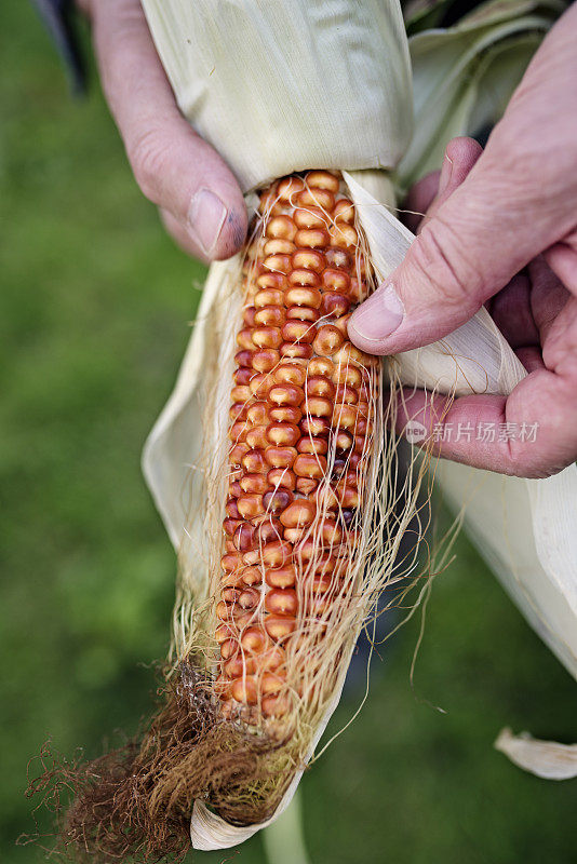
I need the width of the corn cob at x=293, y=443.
About 3.5 cm.
